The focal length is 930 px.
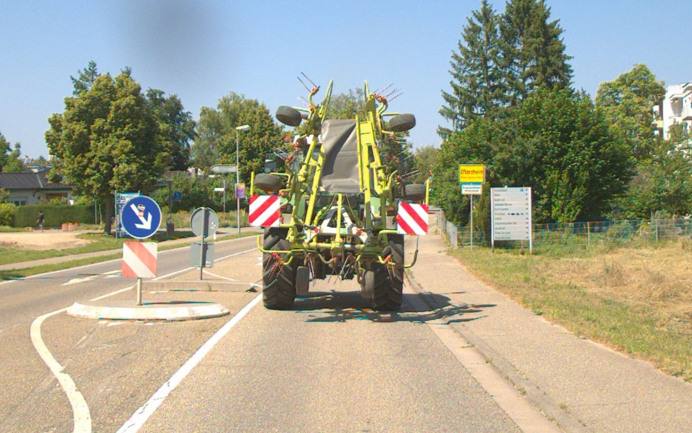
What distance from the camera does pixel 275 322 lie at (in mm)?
13632

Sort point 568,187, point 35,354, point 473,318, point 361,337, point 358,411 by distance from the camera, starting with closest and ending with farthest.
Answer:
point 358,411 < point 35,354 < point 361,337 < point 473,318 < point 568,187

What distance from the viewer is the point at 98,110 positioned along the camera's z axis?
5872 centimetres

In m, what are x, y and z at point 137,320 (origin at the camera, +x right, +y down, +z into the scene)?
(-2.98, 1.42, 13.24)

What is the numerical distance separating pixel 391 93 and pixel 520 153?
86.9ft

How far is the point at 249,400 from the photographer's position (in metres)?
7.79

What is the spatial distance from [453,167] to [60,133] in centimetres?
2768

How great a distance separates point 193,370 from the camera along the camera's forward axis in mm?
9332

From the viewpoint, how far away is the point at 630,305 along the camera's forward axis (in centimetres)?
1491

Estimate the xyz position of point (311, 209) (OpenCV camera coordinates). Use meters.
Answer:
(-0.49, -0.11, 13.32)

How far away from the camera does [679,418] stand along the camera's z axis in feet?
22.7

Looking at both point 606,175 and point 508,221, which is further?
point 606,175

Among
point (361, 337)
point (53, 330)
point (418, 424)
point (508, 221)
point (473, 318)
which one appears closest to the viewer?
point (418, 424)

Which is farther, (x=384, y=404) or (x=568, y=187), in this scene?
(x=568, y=187)

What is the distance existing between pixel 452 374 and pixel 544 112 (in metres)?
31.1

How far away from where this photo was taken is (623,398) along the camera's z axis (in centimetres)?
777

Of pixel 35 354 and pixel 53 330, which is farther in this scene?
pixel 53 330

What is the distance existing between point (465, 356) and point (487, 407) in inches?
111

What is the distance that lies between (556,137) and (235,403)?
3267cm

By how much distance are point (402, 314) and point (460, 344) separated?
3428 millimetres

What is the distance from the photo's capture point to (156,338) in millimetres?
11654

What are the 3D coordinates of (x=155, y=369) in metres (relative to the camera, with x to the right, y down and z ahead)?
(-1.92, 1.46, 9.32)

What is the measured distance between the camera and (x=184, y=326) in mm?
12982
